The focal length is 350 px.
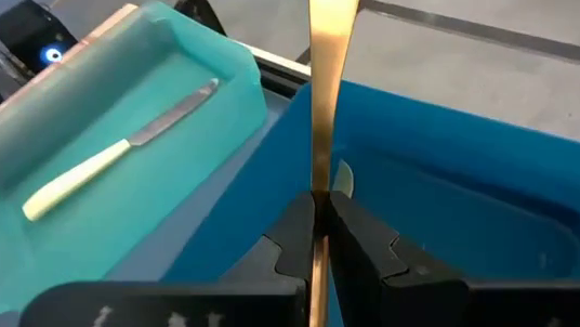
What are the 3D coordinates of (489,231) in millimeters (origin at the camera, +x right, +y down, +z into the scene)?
(121, 41, 213)

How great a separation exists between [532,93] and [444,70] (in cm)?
31.8

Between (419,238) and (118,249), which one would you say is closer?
(419,238)

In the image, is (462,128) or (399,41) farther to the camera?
(399,41)

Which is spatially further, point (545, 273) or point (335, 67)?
point (545, 273)

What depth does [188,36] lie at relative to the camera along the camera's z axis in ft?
1.145

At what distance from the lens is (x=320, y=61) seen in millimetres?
95

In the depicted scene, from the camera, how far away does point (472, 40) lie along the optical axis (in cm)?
141.9

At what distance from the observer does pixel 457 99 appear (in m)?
1.296

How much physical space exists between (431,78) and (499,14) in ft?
1.469

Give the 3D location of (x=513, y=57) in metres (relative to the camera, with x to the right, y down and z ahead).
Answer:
(0.859, -0.405, 1.318)

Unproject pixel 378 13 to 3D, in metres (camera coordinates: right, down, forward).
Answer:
(0.428, -0.728, 1.671)

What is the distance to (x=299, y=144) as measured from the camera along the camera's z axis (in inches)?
9.62

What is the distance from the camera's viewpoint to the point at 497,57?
1340 mm

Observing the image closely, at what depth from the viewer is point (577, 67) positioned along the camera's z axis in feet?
4.004

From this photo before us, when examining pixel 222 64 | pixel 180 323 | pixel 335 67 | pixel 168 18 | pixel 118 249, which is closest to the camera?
pixel 180 323

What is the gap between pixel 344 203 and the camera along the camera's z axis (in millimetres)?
96

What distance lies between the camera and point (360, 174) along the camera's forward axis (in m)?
0.259

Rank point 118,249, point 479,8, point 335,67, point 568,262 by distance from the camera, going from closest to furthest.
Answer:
1. point 335,67
2. point 568,262
3. point 118,249
4. point 479,8

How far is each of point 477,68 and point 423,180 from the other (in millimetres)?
1325

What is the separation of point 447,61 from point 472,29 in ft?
0.682

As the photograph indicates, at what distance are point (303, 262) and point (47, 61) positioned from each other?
6.177ft

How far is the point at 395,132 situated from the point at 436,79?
1.281 m
